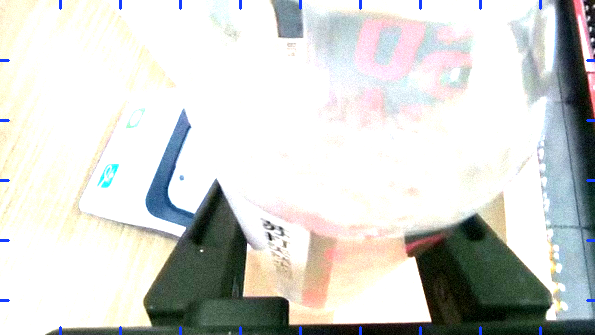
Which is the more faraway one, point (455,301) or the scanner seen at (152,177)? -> scanner seen at (152,177)
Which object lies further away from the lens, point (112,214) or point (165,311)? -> point (112,214)
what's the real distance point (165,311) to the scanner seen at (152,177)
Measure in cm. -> 14.6
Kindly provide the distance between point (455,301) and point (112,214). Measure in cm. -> 19.6
